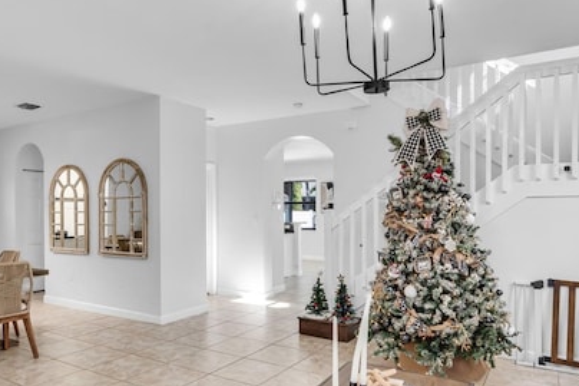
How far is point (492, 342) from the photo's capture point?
125 inches

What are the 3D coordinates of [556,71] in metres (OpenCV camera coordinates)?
(2.26, -1.02, 4.09)

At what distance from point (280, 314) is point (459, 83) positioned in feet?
11.7

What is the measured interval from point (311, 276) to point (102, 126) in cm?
524

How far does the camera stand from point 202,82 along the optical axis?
190 inches

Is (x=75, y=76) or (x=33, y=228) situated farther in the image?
(x=33, y=228)

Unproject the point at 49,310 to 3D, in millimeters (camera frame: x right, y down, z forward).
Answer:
(-3201, 1567, 5907)

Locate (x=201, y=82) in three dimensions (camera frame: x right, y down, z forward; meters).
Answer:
(-0.92, -1.14, 4.82)

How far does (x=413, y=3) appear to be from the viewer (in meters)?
3.13

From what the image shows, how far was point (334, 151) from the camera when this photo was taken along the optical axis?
6.17 metres

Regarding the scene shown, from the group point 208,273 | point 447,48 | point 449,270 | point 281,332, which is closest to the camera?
point 449,270

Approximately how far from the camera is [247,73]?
15.0 feet

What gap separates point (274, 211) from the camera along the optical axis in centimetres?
721

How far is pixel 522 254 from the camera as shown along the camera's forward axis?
406 cm

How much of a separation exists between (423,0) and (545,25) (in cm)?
109

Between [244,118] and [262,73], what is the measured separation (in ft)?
7.06

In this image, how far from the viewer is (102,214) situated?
19.0 feet

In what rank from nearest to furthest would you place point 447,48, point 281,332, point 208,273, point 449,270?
point 449,270 < point 447,48 < point 281,332 < point 208,273

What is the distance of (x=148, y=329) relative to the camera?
16.5 ft

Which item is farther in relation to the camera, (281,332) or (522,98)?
(281,332)

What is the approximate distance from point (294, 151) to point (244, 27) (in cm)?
654

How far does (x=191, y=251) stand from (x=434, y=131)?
3397 millimetres

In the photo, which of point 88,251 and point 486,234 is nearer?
point 486,234
